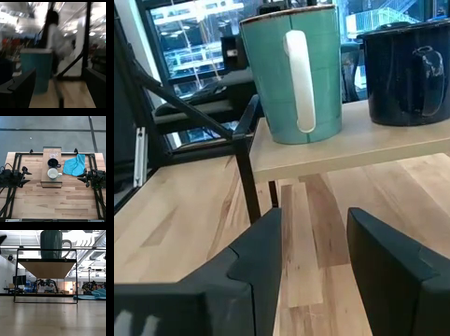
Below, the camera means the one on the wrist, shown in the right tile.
[INFO] left/right shift for the dark mug at (410,75) (inches; use signs: + is right): +4
[INFO] distance from camera to the dark mug at (410,75) (inches): 10
